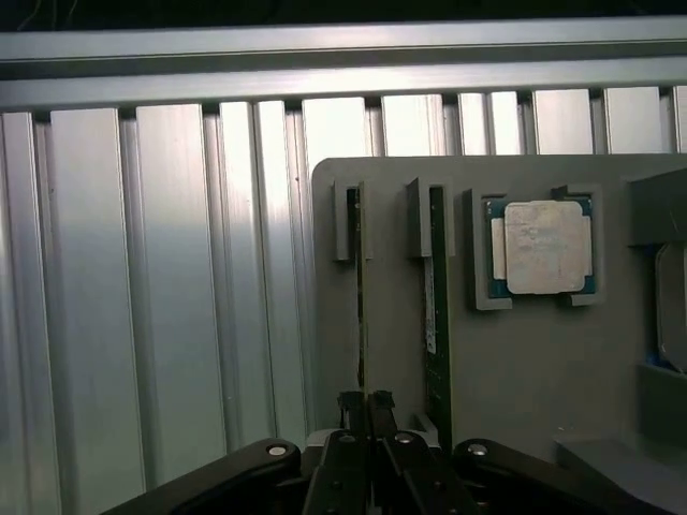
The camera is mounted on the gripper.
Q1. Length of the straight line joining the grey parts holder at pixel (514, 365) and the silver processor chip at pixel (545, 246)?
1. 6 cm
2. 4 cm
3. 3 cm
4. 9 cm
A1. 1.

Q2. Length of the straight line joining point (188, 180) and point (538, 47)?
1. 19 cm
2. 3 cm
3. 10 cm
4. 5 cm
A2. 1.

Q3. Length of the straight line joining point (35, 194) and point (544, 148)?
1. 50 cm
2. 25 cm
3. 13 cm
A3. 2.

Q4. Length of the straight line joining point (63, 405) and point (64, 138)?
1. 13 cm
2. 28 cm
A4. 1.

